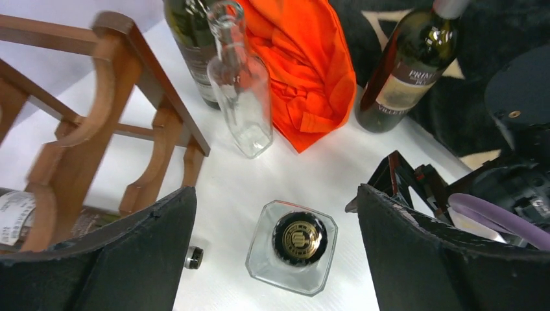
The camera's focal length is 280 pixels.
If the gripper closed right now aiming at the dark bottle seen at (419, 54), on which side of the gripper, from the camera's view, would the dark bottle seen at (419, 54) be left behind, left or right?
right
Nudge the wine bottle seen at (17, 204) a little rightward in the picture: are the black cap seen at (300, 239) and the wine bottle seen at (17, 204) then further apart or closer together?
closer together
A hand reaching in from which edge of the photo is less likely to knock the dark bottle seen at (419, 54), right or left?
left
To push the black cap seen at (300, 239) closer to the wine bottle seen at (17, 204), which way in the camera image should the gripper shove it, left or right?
left
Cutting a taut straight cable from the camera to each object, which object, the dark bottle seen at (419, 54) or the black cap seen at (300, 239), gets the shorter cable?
the black cap
